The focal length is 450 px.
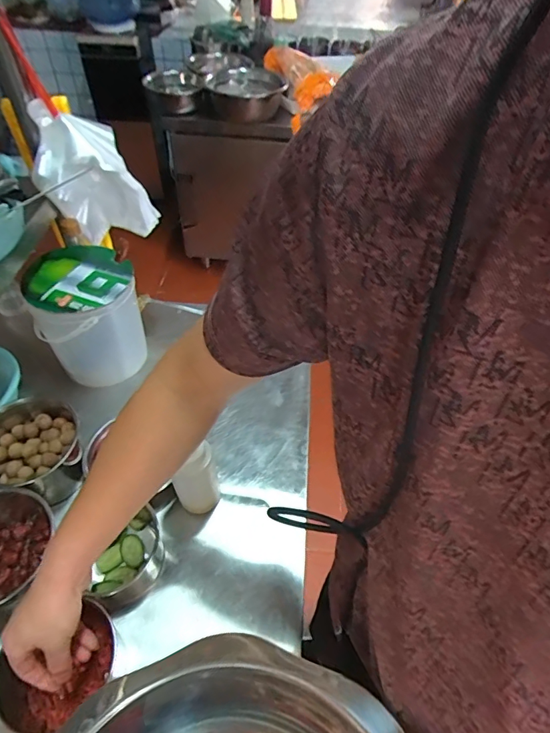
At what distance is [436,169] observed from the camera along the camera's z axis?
0.643 feet

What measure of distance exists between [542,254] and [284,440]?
2.154 ft

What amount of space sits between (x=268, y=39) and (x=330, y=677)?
2.19 m

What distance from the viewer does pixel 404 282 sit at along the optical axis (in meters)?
0.23

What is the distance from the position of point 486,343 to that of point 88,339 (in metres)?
0.69

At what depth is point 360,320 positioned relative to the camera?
0.26 metres

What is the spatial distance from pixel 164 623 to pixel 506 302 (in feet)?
2.04

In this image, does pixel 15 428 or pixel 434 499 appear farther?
pixel 15 428

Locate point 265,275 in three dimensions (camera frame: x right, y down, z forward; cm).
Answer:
(-0.6, -6.0, 29.4)

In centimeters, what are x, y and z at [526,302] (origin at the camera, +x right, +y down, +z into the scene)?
(10.9, -2.8, 19.4)

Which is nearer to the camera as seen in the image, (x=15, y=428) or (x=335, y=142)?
(x=335, y=142)

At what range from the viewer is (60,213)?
793 millimetres

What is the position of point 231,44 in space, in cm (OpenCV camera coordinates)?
(-18.0, -135.0, 187.0)

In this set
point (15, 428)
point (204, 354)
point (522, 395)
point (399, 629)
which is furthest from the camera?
point (15, 428)

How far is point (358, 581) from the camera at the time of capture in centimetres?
43.2

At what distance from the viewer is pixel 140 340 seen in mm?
855

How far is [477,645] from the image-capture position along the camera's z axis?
0.928 feet

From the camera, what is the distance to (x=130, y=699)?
15.72 inches

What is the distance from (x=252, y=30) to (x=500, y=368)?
2.34m

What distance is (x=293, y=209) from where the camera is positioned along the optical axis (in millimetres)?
252

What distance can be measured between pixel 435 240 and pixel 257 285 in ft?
0.42

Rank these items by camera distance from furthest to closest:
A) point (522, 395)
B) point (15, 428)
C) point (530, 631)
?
point (15, 428), point (530, 631), point (522, 395)
